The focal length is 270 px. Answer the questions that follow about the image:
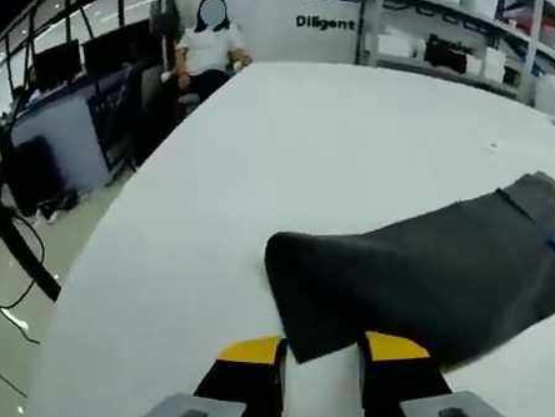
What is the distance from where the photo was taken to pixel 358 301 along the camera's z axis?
4.93 inches

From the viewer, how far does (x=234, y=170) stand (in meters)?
0.26

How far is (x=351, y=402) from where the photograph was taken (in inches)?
3.81

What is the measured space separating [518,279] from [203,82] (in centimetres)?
182.6

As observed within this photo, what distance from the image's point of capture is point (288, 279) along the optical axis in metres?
0.14

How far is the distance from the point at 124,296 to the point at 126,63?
2036 mm

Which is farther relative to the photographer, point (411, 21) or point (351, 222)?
point (411, 21)

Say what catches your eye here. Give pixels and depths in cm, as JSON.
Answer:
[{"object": "seated person", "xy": [209, 49], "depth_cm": 159.4}, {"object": "grey sleeve", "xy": [418, 274], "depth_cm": 13.8}]

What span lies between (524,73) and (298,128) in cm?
249.2

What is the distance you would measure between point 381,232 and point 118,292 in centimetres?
19.2

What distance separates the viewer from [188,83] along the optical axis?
156.1 centimetres

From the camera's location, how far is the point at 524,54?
1.57 m

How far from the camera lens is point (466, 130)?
34.9 cm

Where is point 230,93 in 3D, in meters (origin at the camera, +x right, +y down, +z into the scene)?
(-0.100, -0.226, 0.490)

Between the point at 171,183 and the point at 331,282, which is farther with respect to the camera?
the point at 171,183

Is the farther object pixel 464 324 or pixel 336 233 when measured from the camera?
pixel 336 233

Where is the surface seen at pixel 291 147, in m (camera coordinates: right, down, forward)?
(0.015, -0.068, 0.291)

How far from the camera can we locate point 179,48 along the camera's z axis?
1601 millimetres
